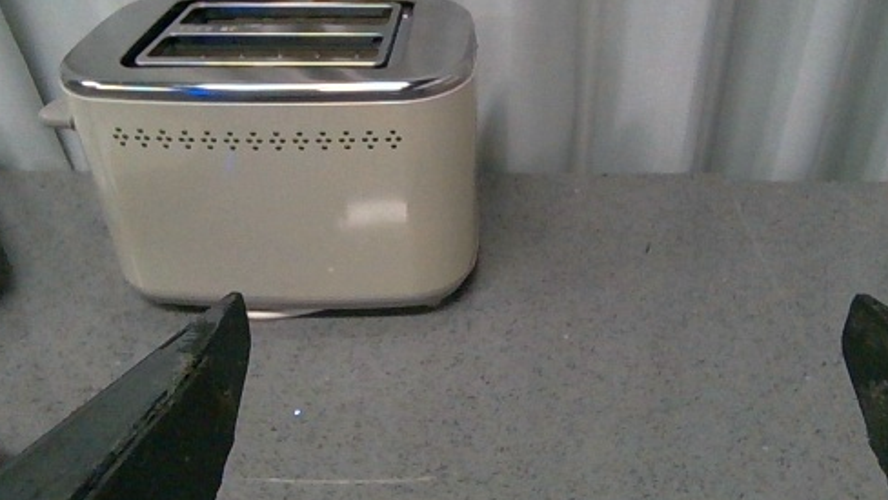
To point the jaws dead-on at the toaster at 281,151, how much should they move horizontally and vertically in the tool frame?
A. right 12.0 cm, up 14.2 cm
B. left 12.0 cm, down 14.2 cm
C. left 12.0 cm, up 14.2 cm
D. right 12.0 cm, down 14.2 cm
B
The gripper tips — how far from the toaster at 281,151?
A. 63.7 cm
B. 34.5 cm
B
